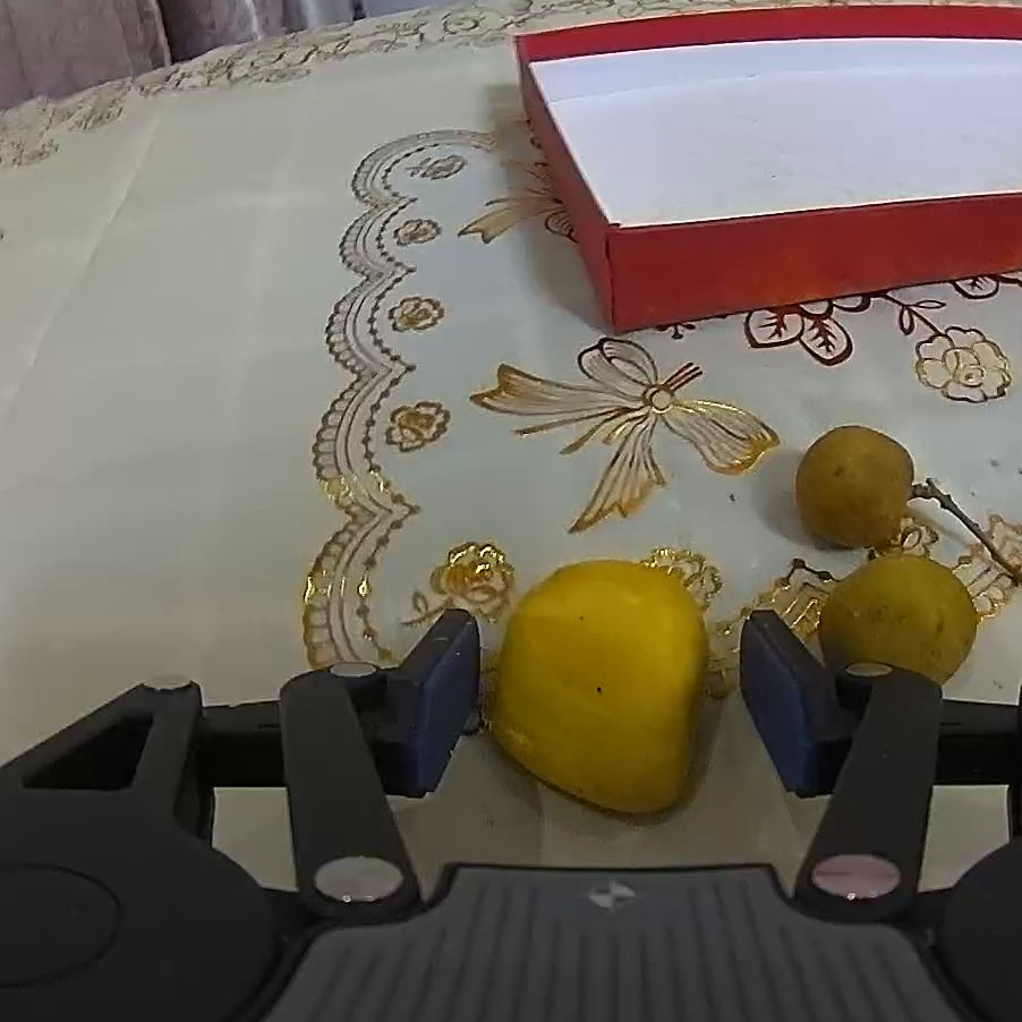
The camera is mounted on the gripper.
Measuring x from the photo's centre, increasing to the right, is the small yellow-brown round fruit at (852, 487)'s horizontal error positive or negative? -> positive
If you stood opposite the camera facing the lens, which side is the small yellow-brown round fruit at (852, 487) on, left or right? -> left
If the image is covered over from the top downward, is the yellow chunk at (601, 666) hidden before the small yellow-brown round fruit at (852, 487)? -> no
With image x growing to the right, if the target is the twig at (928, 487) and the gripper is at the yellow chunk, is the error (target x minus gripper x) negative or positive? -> positive
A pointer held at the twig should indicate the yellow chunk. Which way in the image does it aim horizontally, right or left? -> left
